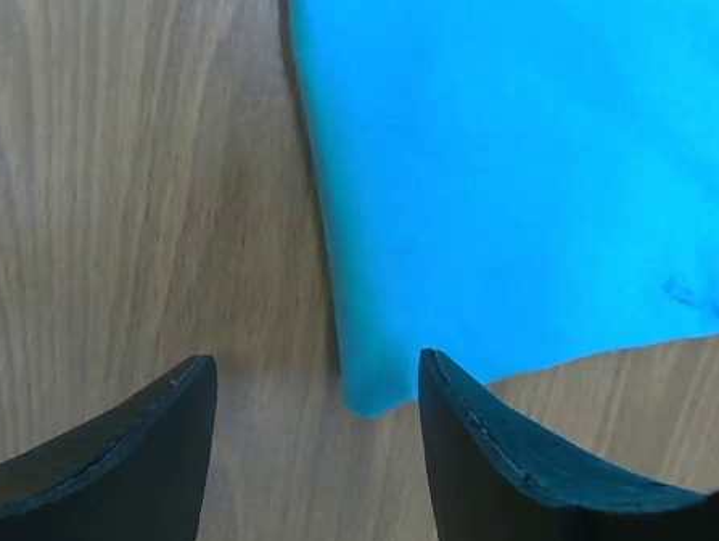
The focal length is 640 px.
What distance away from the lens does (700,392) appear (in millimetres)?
215

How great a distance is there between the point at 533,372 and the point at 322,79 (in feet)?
0.361

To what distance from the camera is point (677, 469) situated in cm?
22.1

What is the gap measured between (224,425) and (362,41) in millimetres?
112

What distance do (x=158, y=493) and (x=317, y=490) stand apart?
10.4 cm

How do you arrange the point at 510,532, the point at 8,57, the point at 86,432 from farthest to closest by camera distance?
the point at 8,57 > the point at 86,432 > the point at 510,532

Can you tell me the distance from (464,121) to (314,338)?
72 millimetres

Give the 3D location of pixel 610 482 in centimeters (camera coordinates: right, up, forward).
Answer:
(2.9, -2.4, 7.3)

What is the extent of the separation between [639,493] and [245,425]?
0.442 ft

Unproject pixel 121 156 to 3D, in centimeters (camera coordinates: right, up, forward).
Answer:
(-6.1, 2.9, 16.1)

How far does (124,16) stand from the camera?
6.08 inches

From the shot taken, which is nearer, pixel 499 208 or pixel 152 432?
pixel 152 432

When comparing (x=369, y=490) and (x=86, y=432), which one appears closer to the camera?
(x=86, y=432)

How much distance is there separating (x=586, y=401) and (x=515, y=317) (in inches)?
1.99

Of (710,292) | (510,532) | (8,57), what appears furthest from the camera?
(710,292)

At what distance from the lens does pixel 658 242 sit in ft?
0.594

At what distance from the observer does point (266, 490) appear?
0.191 metres

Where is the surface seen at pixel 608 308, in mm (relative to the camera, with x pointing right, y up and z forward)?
(71, -11, 183)

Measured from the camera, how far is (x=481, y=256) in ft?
0.566

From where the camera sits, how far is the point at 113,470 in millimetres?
80

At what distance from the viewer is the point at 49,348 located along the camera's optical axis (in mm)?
168

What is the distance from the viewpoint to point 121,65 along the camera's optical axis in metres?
0.157

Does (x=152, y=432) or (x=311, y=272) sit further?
(x=311, y=272)
